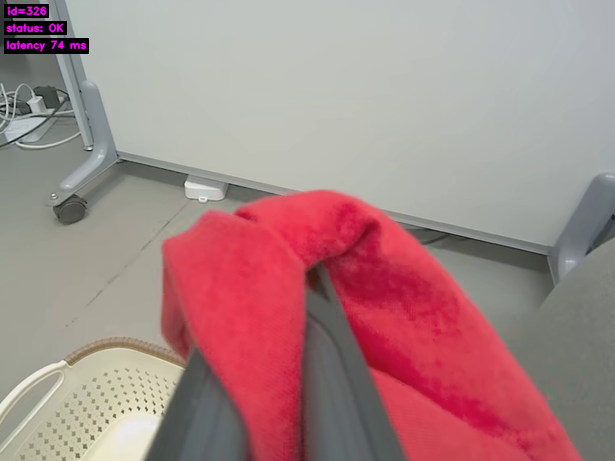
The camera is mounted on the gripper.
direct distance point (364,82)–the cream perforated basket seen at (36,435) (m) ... 0.64
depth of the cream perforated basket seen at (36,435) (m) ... 0.41
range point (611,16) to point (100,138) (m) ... 0.92
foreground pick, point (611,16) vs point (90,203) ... point (611,16)
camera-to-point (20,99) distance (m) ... 1.19
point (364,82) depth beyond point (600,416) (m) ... 0.32
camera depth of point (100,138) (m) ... 0.87
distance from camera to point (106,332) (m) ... 0.64
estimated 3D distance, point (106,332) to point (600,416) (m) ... 0.64
